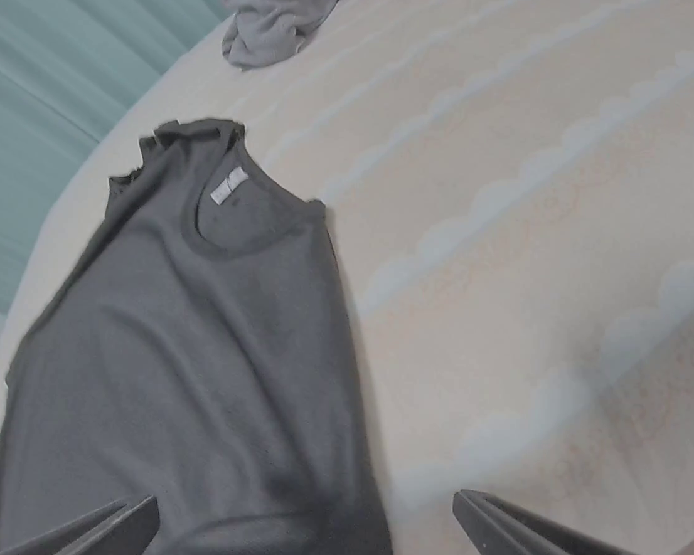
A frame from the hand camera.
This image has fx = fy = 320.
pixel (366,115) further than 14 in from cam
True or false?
False

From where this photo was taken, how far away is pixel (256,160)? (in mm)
About 251 mm

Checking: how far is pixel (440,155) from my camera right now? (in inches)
About 6.6 in

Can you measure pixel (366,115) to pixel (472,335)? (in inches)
About 6.5 in

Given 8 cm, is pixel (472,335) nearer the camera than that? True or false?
False

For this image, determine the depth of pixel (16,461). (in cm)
About 24.4 cm

